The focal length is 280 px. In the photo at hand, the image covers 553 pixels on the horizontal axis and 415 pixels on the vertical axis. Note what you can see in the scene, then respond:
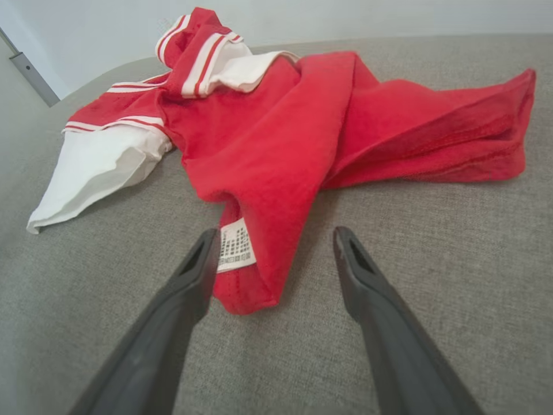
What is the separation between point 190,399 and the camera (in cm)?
11.6

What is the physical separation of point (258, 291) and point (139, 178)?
0.14 m

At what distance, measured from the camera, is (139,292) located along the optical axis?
157 millimetres

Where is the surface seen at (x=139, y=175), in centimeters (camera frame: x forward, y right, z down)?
(21.1, -10.1, -2.4)

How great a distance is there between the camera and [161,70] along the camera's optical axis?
1.261 ft

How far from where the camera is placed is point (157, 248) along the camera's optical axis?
0.566 ft

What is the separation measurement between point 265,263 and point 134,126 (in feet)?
0.62

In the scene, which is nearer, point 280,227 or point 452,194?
point 280,227

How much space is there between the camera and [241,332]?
12.8cm

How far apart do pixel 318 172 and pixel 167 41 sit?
9.72 inches

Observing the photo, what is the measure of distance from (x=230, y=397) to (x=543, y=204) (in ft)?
0.54

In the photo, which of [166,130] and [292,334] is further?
[166,130]

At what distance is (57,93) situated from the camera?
942 mm

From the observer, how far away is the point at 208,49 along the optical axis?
25.3 cm

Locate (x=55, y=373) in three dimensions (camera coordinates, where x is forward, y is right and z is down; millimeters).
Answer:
(140, -112, 84)

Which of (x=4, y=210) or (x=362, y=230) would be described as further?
(x=4, y=210)

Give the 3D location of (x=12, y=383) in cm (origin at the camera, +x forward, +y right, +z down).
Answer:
(14.5, -14.0, 9.3)

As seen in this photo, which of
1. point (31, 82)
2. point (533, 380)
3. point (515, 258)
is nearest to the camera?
point (533, 380)

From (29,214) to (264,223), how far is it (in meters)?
0.23

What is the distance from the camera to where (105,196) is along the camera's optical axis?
21.7 cm

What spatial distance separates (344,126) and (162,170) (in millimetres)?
141

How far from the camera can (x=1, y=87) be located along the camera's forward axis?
31.61 inches

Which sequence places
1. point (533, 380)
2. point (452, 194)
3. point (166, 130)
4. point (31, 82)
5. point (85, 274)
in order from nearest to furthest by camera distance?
point (533, 380) < point (452, 194) < point (85, 274) < point (166, 130) < point (31, 82)
